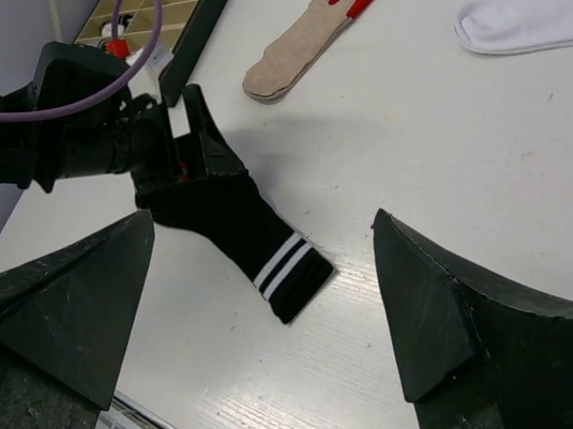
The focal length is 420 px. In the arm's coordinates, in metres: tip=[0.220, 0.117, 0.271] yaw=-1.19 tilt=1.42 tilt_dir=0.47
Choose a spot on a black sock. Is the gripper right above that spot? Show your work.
Black sock: at (246, 226)
Going straight down, the gripper lands at: (430, 332)
Offset right in the picture ~ -0.181 m
Offset up in the picture ~ 0.127 m
Picture right, in the arm's axes = (cos(yaw), sin(yaw)) = (cos(-1.19), sin(-1.19)) = (0.372, -0.928)
Picture up, in the arm's axes = (-sin(yaw), cos(yaw)) = (0.928, 0.372)
Move = offset right * picture right + offset up * picture up = -0.181 * (0.372, -0.928) + 0.127 * (0.928, 0.372) = (0.051, 0.215) m
New position = tip + move = (0.220, 0.117) + (0.051, 0.215) = (0.271, 0.332) m
Length of the move = sqrt(0.051**2 + 0.215**2) = 0.221 m
Lined up (within 0.02 m)? 0.221 >= 0.02, so no
